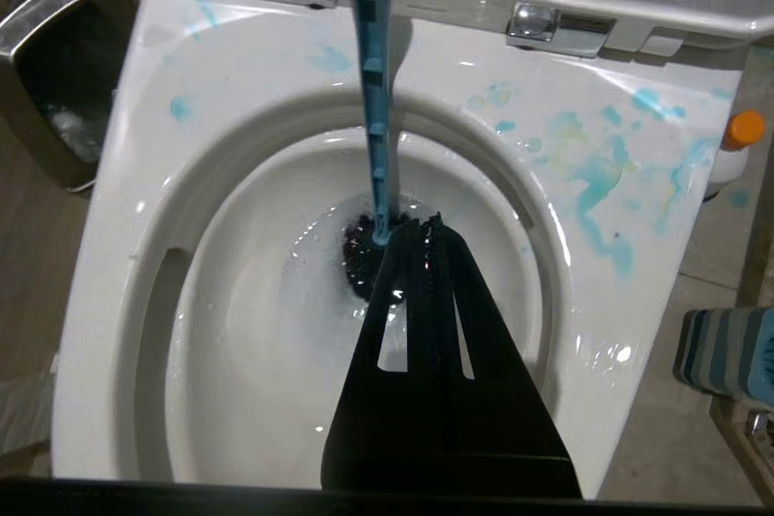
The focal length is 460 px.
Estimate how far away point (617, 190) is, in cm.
28.1
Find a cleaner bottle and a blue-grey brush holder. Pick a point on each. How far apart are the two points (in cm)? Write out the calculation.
Cleaner bottle: at (736, 146), depth ~ 42.3 cm
Blue-grey brush holder: at (755, 350), depth ~ 47.9 cm
Offset across the image ~ 21.2 cm
Depth offset = 47.9 - 42.3 = 5.6 cm
Total distance = sqrt(offset across the image**2 + depth offset**2) = sqrt(21.2**2 + 5.6**2) = 21.9 cm
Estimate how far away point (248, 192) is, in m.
0.385
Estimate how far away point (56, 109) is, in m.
0.502
